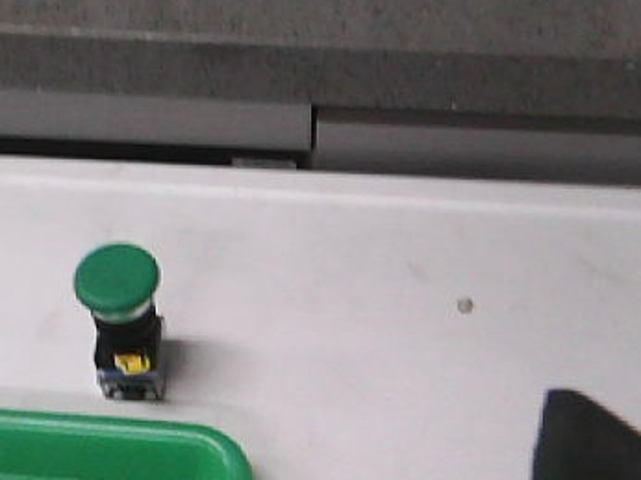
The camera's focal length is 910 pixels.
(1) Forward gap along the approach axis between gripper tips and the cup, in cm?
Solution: I can't tell, because I don't see any cup.
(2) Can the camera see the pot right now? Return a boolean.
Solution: False
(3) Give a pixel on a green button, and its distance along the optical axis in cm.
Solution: (x=121, y=308), 39.2 cm
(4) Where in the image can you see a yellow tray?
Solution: There isn't a yellow tray in this view.
